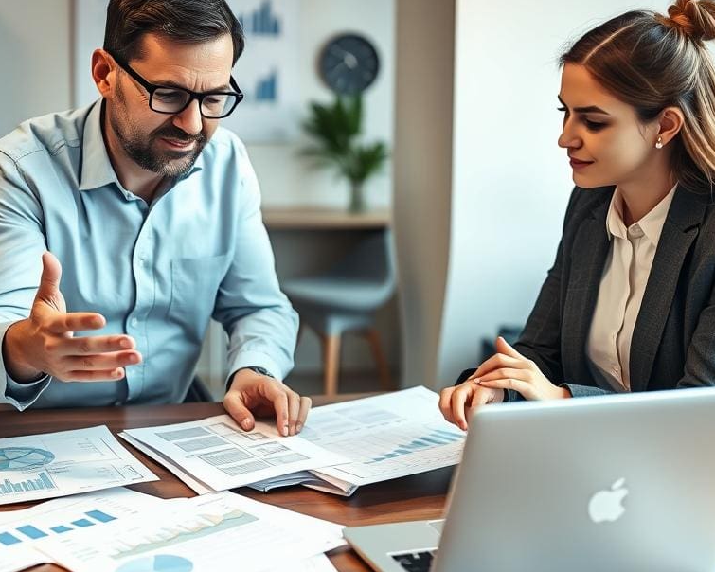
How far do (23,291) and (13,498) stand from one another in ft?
1.73

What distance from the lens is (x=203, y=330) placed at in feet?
6.49

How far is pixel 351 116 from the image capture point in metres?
4.96

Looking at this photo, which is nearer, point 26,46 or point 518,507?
point 518,507

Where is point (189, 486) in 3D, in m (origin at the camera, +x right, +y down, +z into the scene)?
(-0.21, 0.25, 1.26)

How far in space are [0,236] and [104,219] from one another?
0.20 m

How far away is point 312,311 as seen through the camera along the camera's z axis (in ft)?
14.6

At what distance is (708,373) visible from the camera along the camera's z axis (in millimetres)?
1445

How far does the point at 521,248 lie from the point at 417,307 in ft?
1.63

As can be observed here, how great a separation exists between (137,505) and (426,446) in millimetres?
438

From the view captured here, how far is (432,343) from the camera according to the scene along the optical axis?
3.04m

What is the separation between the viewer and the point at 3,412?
156 cm

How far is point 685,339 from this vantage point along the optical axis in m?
1.56

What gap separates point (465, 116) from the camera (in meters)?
2.77

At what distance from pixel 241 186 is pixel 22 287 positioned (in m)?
0.53

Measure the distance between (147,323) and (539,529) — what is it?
1136 mm

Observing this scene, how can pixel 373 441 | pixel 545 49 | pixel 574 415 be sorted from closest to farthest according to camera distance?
1. pixel 574 415
2. pixel 373 441
3. pixel 545 49

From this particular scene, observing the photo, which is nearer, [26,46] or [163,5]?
[163,5]

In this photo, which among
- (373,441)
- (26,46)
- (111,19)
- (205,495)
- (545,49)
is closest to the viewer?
(205,495)

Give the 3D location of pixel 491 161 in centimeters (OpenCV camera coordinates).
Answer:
(37, -35, 279)

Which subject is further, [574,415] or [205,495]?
[205,495]

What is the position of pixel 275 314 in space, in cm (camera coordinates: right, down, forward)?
(-16, 6, 198)

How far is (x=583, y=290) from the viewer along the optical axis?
174 centimetres
